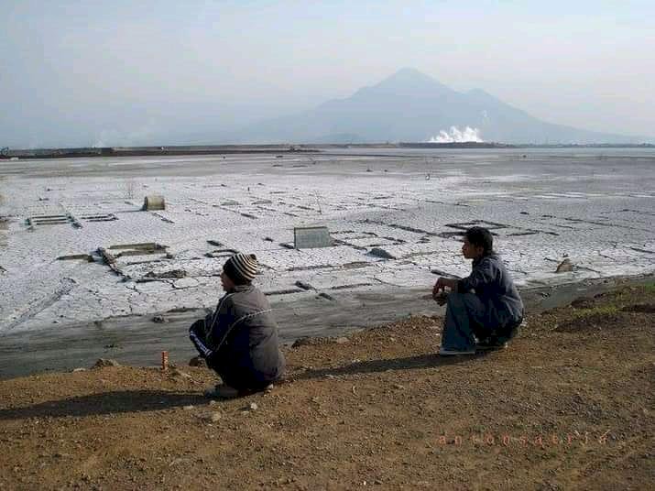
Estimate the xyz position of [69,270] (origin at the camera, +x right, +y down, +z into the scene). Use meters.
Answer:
(-4.42, 0.43, 11.77)

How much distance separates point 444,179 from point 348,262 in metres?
22.4

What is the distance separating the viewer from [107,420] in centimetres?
462

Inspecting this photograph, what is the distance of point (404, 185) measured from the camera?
96.1ft

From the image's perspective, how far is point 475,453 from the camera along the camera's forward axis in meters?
4.06

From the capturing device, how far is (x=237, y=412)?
4.70 metres

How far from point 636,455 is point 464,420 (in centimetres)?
103

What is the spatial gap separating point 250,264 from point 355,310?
174 inches

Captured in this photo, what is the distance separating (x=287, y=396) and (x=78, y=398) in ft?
5.20

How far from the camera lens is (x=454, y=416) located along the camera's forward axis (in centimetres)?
457

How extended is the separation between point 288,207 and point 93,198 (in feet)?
26.1

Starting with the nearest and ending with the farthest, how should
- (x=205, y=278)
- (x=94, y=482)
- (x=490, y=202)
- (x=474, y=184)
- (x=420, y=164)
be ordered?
(x=94, y=482) < (x=205, y=278) < (x=490, y=202) < (x=474, y=184) < (x=420, y=164)

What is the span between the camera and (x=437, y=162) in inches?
2165

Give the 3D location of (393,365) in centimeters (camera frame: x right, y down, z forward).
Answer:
(57, 104, 598)

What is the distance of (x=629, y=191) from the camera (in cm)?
2669

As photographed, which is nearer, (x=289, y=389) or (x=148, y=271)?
(x=289, y=389)

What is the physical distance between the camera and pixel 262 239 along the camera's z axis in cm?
1467

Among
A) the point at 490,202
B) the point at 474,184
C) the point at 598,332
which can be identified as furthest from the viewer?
the point at 474,184

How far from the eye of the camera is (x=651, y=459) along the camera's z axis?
397 centimetres

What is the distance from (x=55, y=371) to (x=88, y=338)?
3.87 ft

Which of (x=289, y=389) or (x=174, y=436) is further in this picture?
(x=289, y=389)

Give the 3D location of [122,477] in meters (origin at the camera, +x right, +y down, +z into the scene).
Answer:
(-1.14, 1.29, 3.80)

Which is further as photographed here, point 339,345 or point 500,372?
point 339,345
